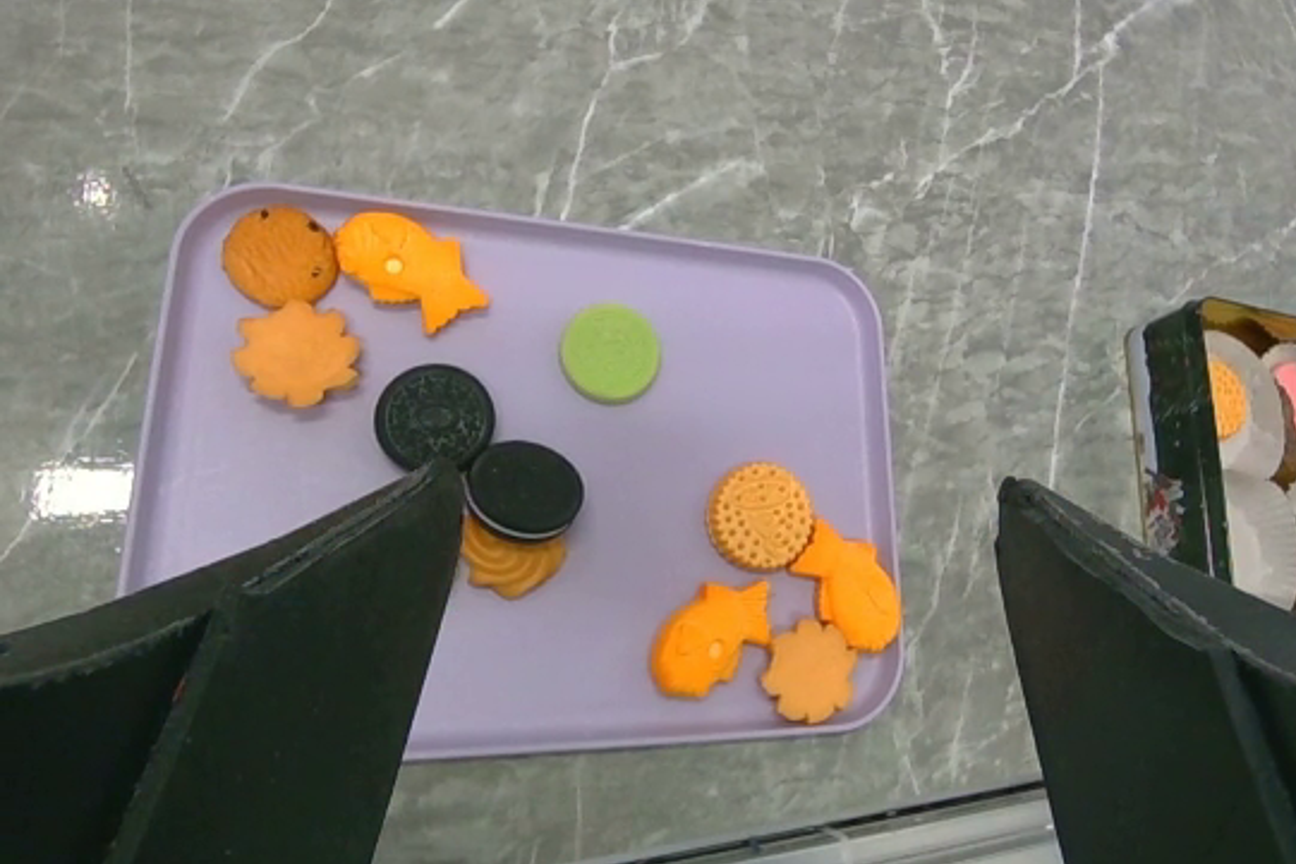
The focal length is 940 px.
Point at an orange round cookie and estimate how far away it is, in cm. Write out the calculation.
Pixel: (806, 676)
Edge pixels: (796, 721), (824, 625)
Apparent size = √((824 - 796)² + (721 - 625)²) = 100 px
True size ≈ 4.2 cm
Depth = focal length × true size / apparent size = 940 × 4.2 / 100 = 39.5 cm
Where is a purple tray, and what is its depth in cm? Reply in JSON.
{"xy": [770, 333], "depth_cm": 45.4}
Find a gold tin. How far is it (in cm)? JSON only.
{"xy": [1179, 482], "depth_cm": 49.6}
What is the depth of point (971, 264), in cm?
51.9
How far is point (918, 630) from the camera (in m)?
0.45
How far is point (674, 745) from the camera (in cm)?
38.5
